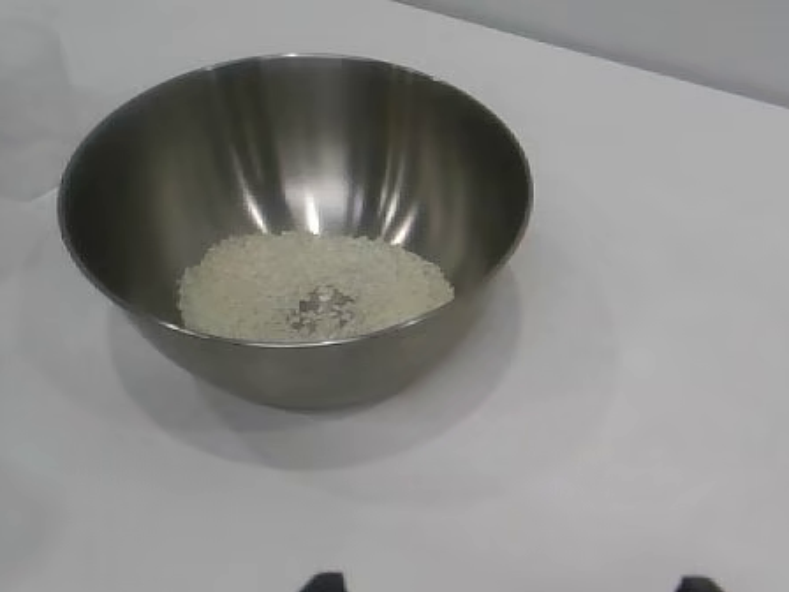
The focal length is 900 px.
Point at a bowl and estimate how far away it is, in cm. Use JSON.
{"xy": [337, 145], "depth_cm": 50.5}
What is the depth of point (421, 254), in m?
0.501
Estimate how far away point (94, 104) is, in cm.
58.5
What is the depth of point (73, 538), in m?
0.382
